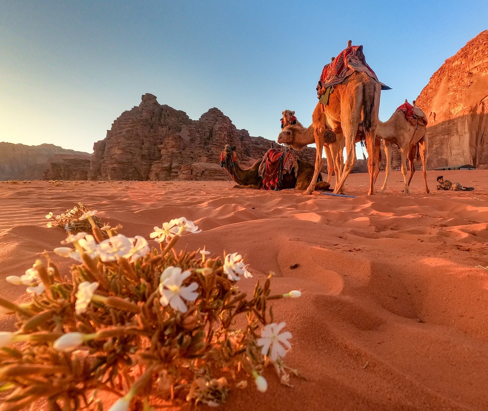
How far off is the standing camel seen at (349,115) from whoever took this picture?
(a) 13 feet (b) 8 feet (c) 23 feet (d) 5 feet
(a) 13 feet
